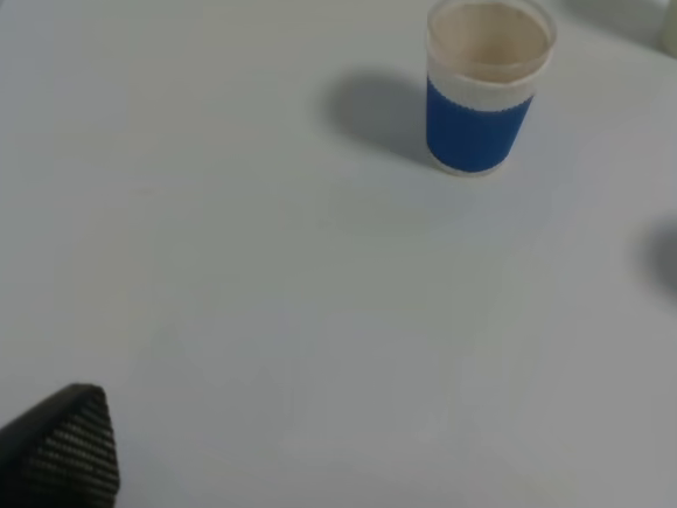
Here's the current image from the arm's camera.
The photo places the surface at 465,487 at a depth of 31.0 cm.
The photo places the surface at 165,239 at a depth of 39.4 cm.
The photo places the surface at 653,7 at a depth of 52.6 cm.
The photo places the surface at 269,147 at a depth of 43.7 cm.
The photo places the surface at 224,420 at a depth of 32.9 cm.
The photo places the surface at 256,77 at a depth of 47.3 cm.
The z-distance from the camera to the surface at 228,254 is 38.9 cm.
